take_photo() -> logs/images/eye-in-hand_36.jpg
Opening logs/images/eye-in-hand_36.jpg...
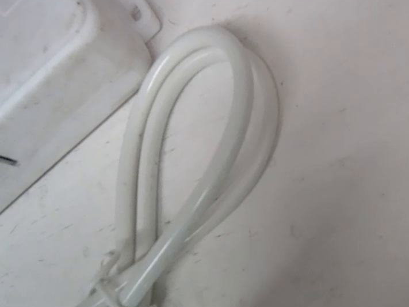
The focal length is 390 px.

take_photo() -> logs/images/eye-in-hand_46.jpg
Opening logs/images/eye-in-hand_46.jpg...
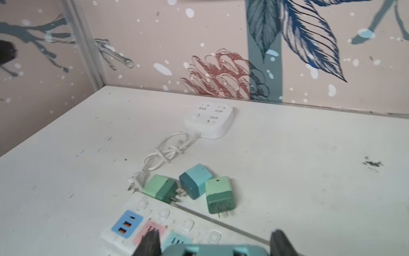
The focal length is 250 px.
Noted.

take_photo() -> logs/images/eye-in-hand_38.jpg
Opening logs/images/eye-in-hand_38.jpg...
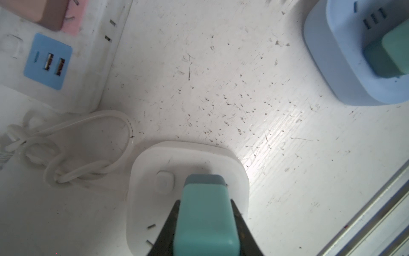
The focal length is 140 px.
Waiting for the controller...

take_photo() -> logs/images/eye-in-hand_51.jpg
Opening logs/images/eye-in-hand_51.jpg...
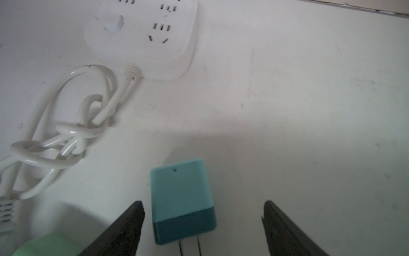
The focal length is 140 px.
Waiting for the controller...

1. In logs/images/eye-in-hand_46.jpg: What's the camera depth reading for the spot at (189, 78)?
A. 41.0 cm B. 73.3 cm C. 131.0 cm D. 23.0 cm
B
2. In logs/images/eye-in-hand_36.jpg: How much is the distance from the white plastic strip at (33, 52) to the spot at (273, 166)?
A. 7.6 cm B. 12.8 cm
A
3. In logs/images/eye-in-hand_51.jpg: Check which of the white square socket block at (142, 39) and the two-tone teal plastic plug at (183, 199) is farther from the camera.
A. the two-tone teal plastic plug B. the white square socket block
B
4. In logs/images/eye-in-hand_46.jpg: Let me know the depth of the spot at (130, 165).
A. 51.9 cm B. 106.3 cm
A
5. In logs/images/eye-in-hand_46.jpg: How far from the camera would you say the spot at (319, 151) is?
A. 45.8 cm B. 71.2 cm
A
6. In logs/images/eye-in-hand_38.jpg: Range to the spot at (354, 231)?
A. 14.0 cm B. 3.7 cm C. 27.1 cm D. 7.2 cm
A
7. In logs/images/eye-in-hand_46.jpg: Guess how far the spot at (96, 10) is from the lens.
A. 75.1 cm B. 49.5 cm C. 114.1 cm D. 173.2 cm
A
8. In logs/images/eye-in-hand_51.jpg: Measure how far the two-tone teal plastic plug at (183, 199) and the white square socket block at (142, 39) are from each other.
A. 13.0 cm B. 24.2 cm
A
